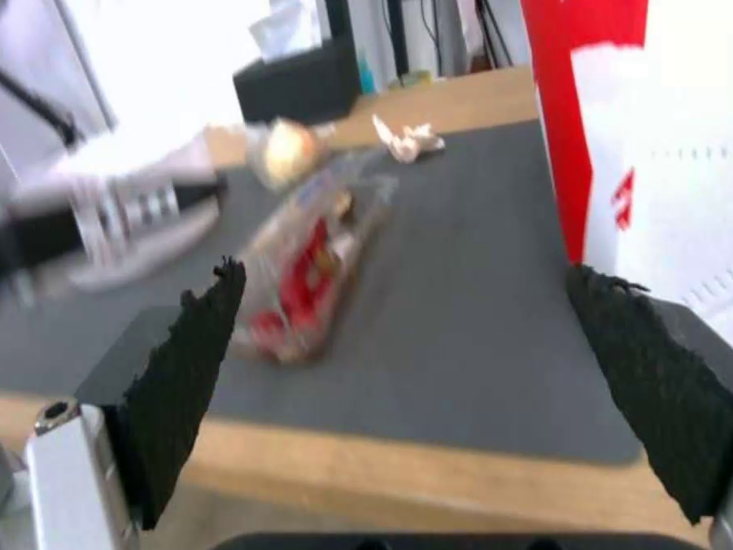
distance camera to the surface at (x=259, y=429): 0.27 m
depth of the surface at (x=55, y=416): 0.07 m
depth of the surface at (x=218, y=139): 0.79 m
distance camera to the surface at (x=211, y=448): 0.27 m
